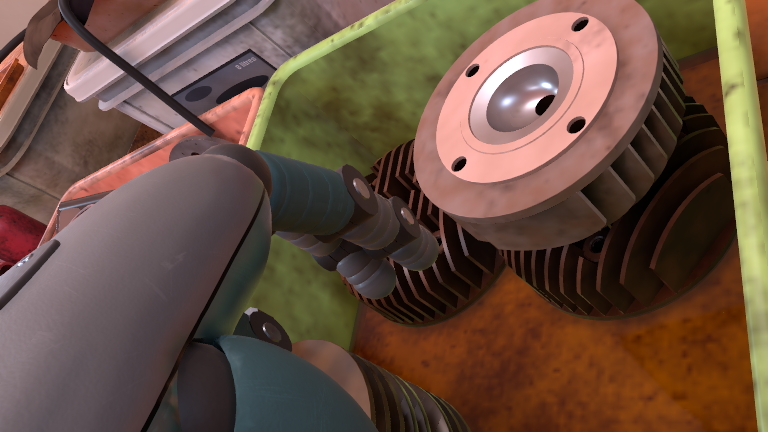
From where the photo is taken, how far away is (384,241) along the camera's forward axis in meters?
0.197

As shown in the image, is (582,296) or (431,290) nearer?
(582,296)

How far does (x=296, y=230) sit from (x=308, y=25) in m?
0.363

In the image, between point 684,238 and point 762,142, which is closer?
point 762,142

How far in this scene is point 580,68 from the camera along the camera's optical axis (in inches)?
12.13

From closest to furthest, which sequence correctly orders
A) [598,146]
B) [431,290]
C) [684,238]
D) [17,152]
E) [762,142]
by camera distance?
[762,142]
[598,146]
[684,238]
[431,290]
[17,152]

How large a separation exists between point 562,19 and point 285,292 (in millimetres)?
240

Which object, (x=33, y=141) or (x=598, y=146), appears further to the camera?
(x=33, y=141)

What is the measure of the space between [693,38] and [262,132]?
27.7 cm

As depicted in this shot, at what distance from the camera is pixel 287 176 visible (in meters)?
0.152

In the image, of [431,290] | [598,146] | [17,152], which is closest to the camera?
[598,146]

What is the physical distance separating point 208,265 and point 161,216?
11mm

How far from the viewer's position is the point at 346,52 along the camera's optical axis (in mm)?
476

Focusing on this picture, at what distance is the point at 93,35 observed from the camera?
509 mm

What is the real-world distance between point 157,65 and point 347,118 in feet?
0.520

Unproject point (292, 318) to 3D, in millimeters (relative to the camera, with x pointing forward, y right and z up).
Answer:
(453, -59, -66)

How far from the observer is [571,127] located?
0.298m

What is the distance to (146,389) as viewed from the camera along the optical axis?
0.086m

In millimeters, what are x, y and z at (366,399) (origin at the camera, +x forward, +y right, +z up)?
(285, -7, -75)

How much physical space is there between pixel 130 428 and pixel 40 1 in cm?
170.4

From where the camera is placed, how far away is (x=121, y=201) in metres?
0.116

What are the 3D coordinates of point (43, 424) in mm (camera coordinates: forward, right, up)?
(76, -37, -23)

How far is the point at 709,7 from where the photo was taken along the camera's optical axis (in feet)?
1.257
